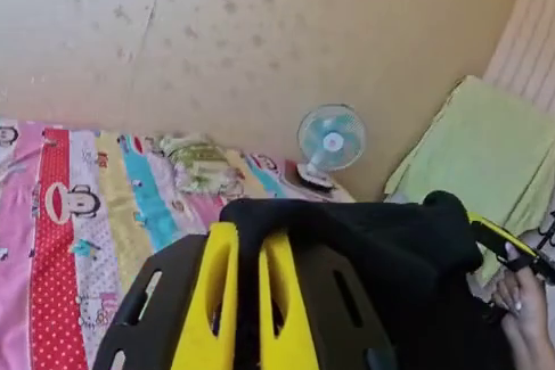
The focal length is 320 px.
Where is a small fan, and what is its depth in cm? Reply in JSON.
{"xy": [331, 139], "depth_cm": 147.3}
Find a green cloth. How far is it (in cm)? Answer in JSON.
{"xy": [490, 147], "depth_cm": 173.0}
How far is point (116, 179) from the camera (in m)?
1.027
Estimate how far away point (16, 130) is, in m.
1.011
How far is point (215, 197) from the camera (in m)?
1.185
